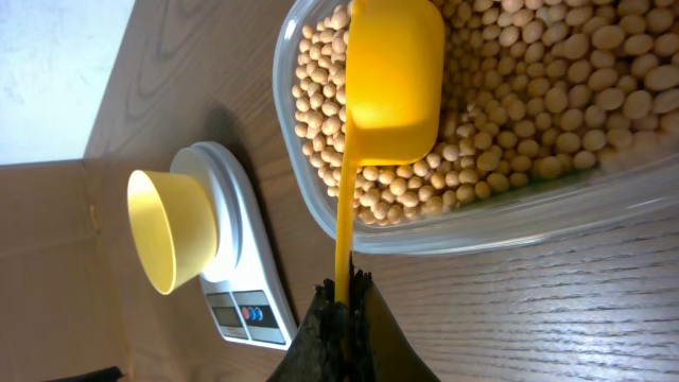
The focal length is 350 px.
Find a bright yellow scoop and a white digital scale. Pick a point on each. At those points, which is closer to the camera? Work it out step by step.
Bright yellow scoop: at (395, 54), depth ≈ 10.8 cm
White digital scale: at (241, 285), depth ≈ 34.3 cm
Comparison: 10.8 < 34.3
Closer: bright yellow scoop
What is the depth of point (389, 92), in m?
0.11
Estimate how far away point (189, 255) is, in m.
0.29
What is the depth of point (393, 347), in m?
0.06
